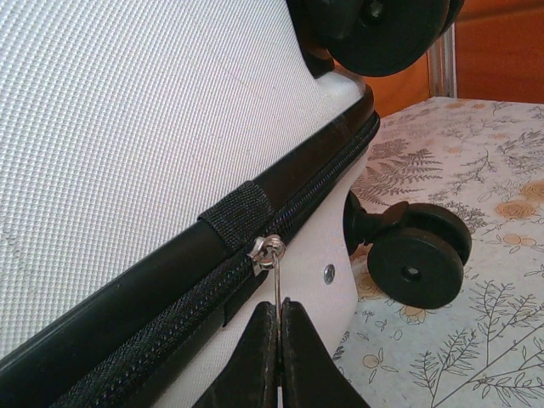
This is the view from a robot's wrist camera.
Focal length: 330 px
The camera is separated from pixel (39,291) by 7 cm.
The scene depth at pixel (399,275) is 21 cm.
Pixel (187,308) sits 9 cm from the camera.
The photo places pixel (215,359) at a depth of 10 cm.
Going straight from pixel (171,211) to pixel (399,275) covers 17 cm.
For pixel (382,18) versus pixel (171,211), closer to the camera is pixel (171,211).
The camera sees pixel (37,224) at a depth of 7 cm.
